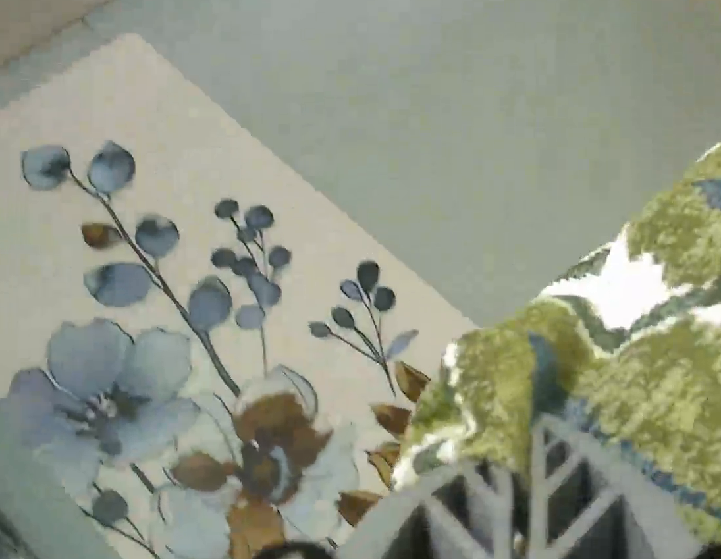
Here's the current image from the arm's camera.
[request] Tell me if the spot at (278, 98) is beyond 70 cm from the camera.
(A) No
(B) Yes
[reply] B
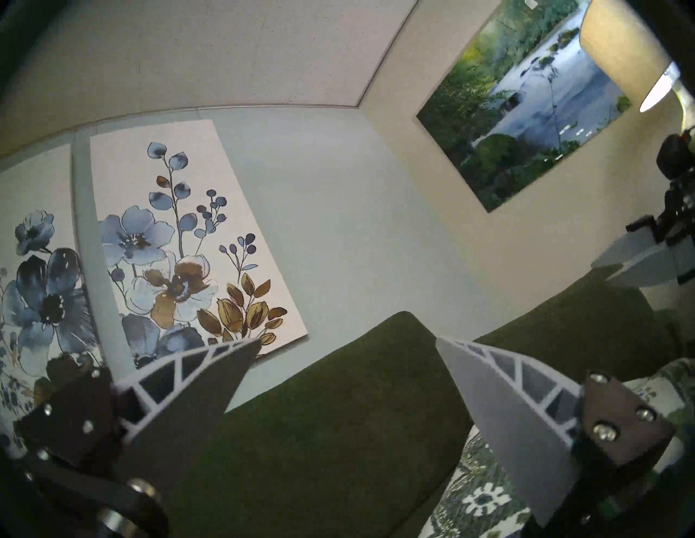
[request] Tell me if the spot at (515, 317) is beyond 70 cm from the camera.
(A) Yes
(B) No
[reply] A
